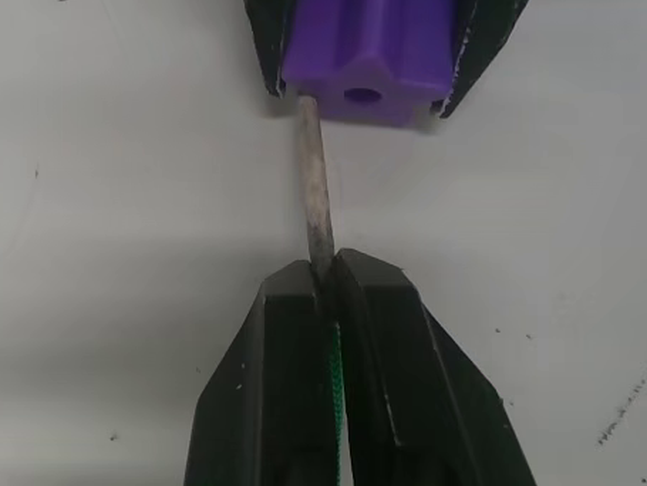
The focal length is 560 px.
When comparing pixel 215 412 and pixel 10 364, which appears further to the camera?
pixel 10 364

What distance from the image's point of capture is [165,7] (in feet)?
0.410

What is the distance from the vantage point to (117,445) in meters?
0.107

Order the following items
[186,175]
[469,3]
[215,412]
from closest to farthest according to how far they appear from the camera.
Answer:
[215,412] → [469,3] → [186,175]

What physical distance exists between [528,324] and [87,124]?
101 mm

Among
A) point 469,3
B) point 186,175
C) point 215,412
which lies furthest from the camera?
point 186,175

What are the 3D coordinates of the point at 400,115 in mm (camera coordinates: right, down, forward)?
(15, -26, 114)

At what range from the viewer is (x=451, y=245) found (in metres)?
0.116

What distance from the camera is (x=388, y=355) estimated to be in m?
0.068

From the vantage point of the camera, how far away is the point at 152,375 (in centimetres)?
11.0

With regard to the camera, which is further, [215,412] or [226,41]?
[226,41]

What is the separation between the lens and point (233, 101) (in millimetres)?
120

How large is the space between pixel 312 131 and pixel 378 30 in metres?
0.025

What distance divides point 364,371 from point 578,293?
0.213ft

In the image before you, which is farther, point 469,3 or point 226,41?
point 226,41

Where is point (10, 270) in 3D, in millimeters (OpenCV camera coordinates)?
(-66, 6, 113)

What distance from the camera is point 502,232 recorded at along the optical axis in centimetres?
11.7

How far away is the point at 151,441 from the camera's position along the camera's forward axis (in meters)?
0.107

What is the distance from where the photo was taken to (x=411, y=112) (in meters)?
0.113

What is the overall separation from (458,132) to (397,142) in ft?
0.043

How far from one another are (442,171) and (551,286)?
0.031 m

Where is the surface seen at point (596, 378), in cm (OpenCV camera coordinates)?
(5.2, 2.6, 11.3)
